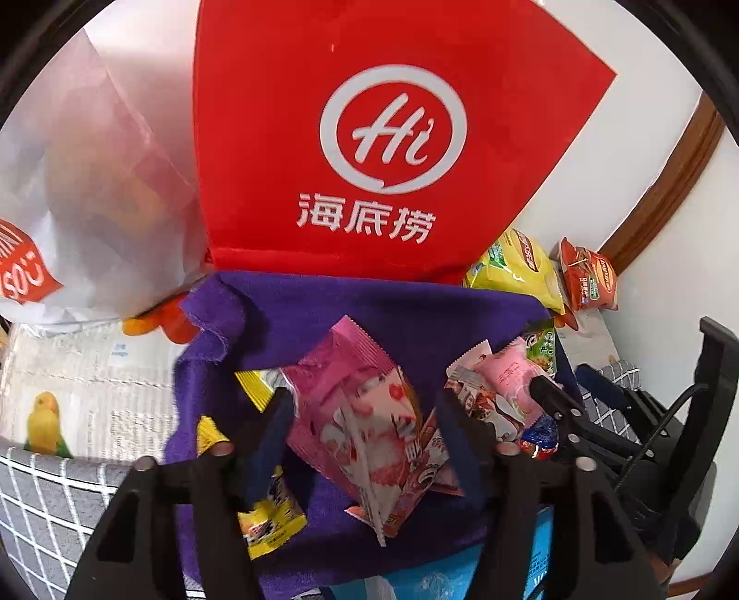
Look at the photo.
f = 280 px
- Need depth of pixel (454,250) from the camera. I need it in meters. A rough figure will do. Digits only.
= 0.22
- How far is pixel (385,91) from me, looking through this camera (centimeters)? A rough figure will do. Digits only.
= 11
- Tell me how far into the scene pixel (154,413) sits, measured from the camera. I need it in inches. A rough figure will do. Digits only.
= 6
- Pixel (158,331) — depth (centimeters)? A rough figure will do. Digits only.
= 19
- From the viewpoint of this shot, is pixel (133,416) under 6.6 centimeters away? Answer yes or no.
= no
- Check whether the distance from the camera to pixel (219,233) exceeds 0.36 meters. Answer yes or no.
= no
